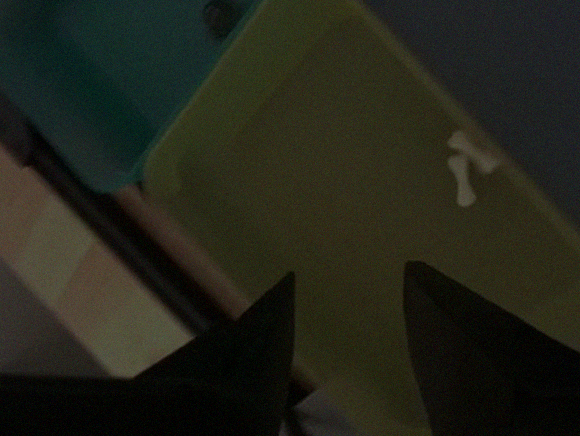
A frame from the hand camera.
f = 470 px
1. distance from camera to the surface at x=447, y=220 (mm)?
234
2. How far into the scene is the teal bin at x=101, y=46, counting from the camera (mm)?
284
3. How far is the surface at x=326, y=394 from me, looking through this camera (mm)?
219
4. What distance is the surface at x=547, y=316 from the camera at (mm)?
224
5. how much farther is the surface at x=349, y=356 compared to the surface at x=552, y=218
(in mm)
37
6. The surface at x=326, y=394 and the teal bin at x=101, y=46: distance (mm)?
236
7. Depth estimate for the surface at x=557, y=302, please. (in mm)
224
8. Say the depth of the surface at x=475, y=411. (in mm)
72
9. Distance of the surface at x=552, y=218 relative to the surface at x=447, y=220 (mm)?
46
